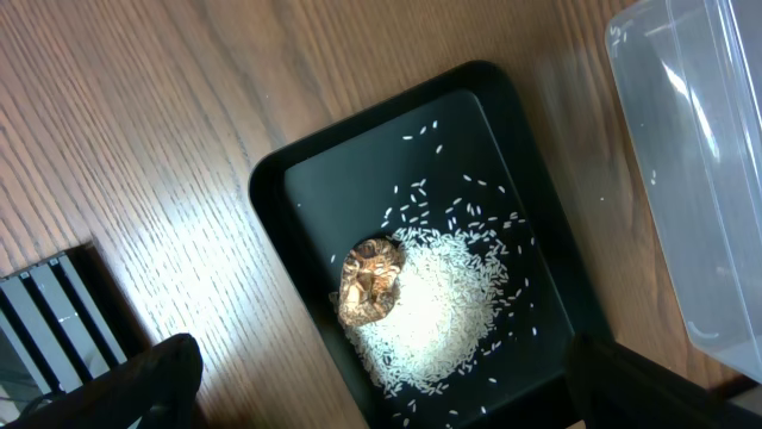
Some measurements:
Along the line the hand is pointing, how far ahead of the fingertips does the black tray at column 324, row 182 lie? Answer in cm.
Answer:
19.5
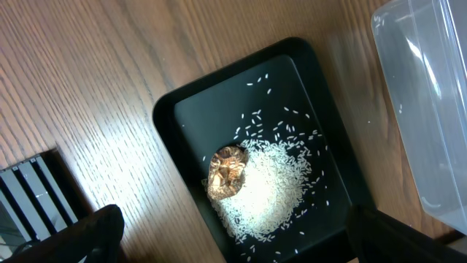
Along the line the hand is pointing, how far ahead of the fingertips does the black tray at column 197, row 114 lie? Answer in cm.
Answer:
19.4
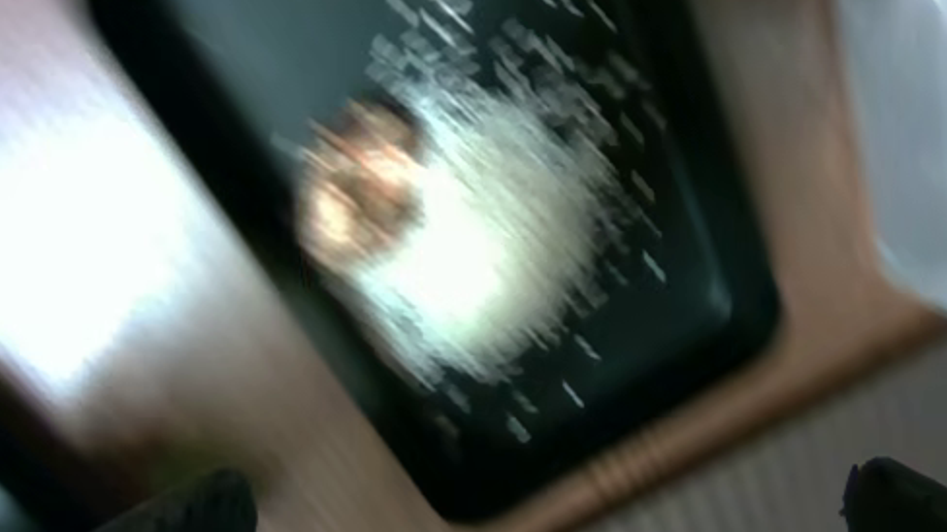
Along the line the hand is pointing, how far ahead of the fingertips does the shallow black tray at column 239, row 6 lie? Answer in cm.
Answer:
17.4
